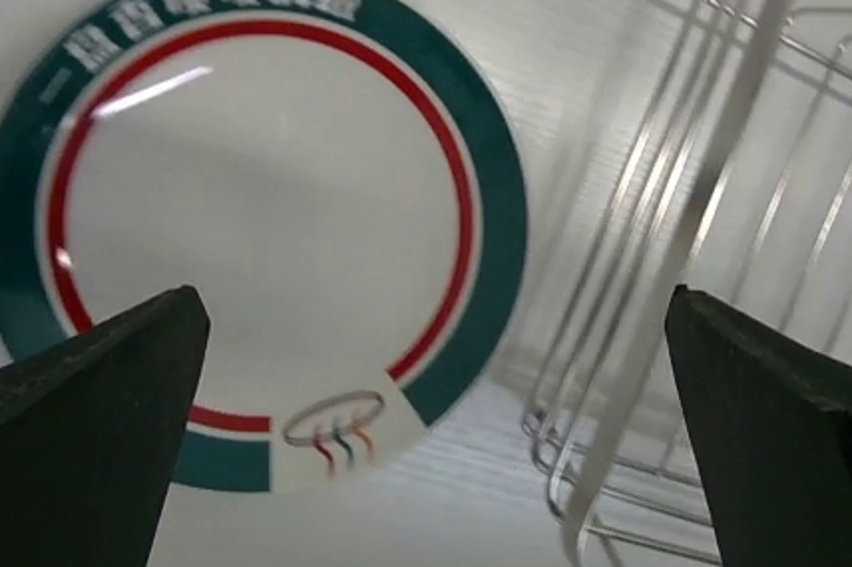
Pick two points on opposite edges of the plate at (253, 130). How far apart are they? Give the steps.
True span ~ 19.7 cm
Edge pixels: (45, 55), (472, 379)
Span in pixels = sqrt((472 - 45)**2 + (379 - 55)**2) = 536 px
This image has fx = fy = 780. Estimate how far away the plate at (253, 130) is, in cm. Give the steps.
Distance = focal length * true span / span in pixels = 780 * 19.7 / 536 = 28.7 cm
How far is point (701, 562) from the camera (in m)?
0.381
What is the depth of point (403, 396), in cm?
31.6
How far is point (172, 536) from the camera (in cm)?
31.2
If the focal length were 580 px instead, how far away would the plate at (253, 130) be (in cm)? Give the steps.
Distance = focal length * true span / span in pixels = 580 * 19.7 / 536 = 21.3 cm
